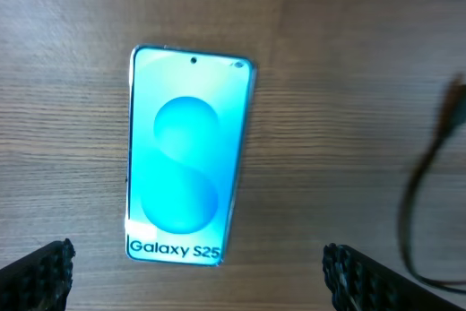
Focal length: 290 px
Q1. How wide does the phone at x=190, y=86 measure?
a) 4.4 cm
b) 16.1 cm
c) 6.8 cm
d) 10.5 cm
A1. c)

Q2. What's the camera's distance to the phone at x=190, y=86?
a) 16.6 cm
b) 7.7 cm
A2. a)

